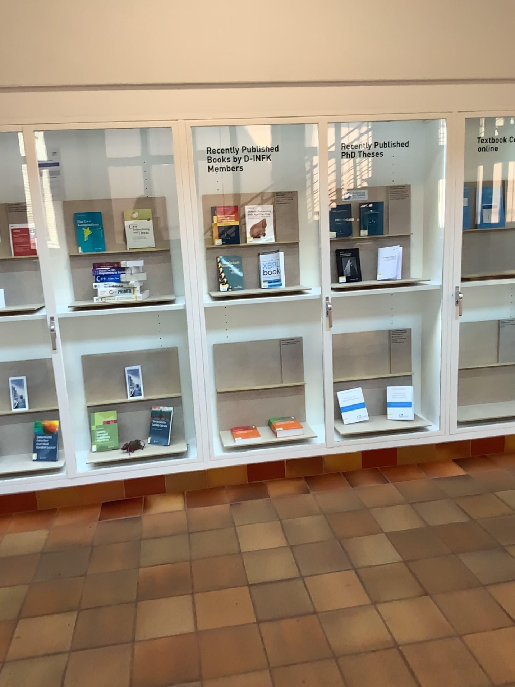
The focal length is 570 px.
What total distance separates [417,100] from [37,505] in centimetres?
321

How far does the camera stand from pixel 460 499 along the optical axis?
3.22m

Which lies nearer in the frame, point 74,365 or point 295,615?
point 295,615

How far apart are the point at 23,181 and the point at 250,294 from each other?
1.49 m

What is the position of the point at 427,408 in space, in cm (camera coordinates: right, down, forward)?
(118, 45, 396)

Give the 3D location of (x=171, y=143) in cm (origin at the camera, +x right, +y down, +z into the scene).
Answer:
(-47, -109, 312)

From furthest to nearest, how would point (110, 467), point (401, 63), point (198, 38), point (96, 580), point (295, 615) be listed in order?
point (110, 467) → point (401, 63) → point (198, 38) → point (96, 580) → point (295, 615)

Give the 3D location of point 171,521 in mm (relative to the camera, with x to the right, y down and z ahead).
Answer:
(-471, 979, 3171)

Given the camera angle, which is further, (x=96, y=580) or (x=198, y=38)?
(x=198, y=38)

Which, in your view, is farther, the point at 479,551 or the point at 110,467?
the point at 110,467

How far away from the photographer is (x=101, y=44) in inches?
115

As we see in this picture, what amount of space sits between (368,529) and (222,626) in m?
0.98

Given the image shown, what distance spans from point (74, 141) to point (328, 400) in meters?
2.26

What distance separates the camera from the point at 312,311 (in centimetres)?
386

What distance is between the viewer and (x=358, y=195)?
3.72 metres

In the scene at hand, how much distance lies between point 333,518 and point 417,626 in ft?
2.87

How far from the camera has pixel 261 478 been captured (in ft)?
11.8

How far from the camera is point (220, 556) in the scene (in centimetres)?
282

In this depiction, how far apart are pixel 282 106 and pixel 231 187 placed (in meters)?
0.62

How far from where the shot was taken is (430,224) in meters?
3.69

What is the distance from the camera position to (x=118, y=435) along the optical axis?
146 inches

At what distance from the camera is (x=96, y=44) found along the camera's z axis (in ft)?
9.56

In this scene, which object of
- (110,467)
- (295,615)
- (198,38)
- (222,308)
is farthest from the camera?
(222,308)
